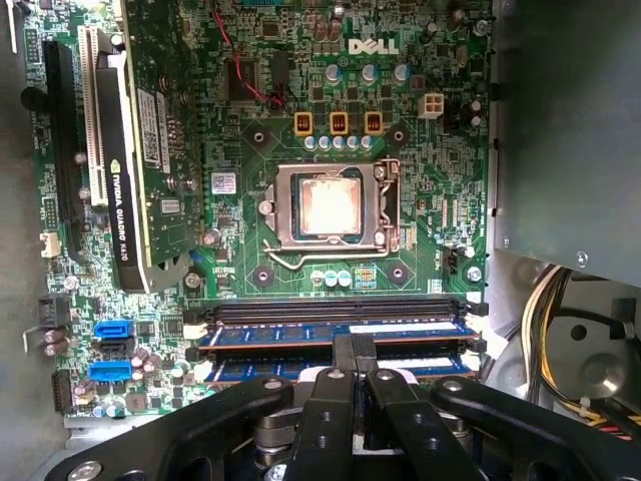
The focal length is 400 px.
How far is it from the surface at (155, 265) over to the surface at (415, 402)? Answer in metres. Approximately 0.111m.
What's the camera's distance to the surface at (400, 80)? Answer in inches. About 8.1in.
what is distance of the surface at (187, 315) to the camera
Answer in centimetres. Roughly 20.3cm from the viewpoint.
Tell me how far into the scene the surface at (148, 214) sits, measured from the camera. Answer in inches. 5.8in or so.
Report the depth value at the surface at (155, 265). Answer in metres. It's roughly 0.157m from the lens.
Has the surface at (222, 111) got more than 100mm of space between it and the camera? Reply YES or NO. YES
